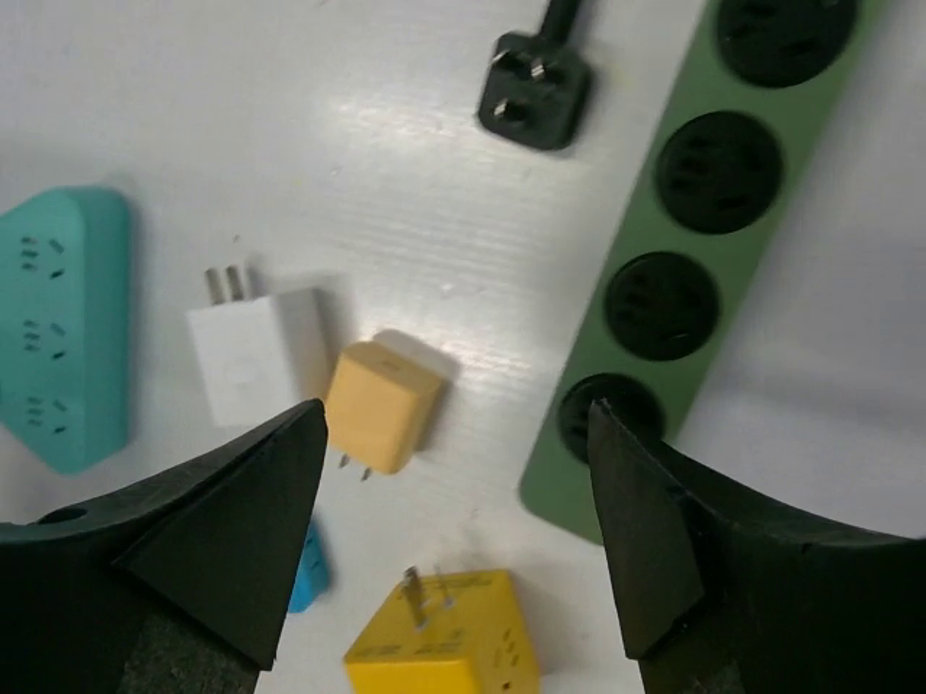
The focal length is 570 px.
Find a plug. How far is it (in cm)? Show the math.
Position in the image: (262, 354)
Edge pixels: (197, 355), (320, 326)
Size in the image = √((320 − 197)² + (355 − 326)²) = 126 px
Real size ≈ 5.6 cm
Depth = focal length × real size / size in the image = 570 × 5.6 / 126 = 25.3 cm
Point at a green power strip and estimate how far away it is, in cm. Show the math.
Position in the image: (770, 64)
Edge pixels: (626, 216), (751, 276)
Size in the image = √((751 − 626)² + (276 − 216)²) = 139 px
Real size ≈ 4.3 cm
Depth = focal length × real size / size in the image = 570 × 4.3 / 139 = 17.6 cm
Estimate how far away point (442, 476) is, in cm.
26.3
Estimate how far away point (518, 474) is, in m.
0.250
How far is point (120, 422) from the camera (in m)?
0.314
